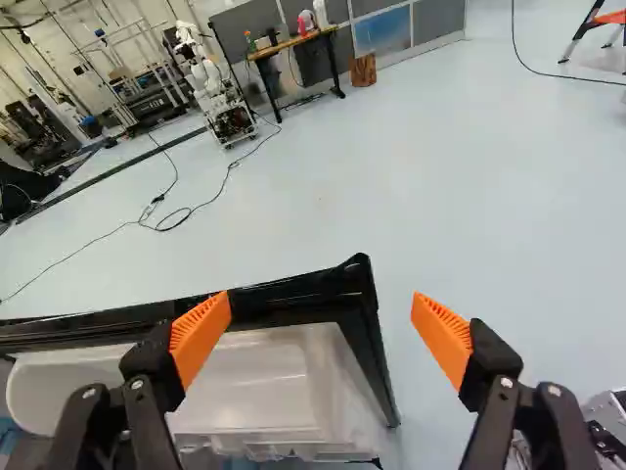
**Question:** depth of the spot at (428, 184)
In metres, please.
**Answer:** 1.50

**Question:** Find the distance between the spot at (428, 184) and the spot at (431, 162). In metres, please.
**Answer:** 0.27

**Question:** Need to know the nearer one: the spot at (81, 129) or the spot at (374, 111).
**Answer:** spot at (374, 111)

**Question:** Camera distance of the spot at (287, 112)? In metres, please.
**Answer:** 3.38

